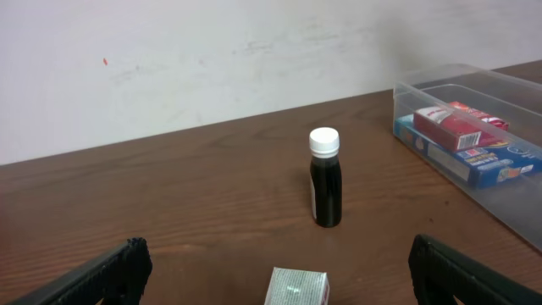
> A speaker who always confuses left and right asks for 'the left one' of the white cap seen at (324,135) and the red pack in this picture. Which do they actually want, the red pack or the white cap seen at (324,135)?
the red pack
> Suppose the white cap seen at (324,135) stays put and the red pack is blown toward it. Would the red pack drift to the right in the photo?
no
